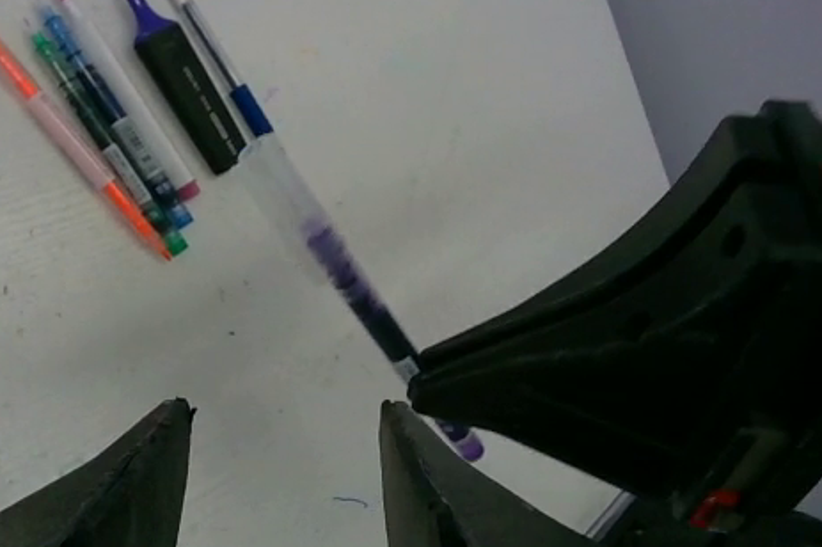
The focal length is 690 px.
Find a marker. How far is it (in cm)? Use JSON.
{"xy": [4, 63], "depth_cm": 29.4}
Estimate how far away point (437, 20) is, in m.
0.470
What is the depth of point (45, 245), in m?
0.302
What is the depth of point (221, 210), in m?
0.355
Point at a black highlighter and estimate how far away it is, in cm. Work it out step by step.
Location: (162, 45)
Edges: (159, 88), (202, 63)
Apparent span = √((202 - 159)² + (88 - 63)²) = 50 px
Actual span ≈ 2.5 cm
Depth = focal length · actual span / apparent span = 690 · 2.5 / 50 = 34.5 cm
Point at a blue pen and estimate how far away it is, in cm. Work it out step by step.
Location: (102, 98)
Edges: (39, 2), (184, 226)
Apparent span = √((184 - 39)² + (226 - 2)²) = 267 px
Actual span ≈ 12.0 cm
Depth = focal length · actual span / apparent span = 690 · 12.0 / 267 = 31.0 cm
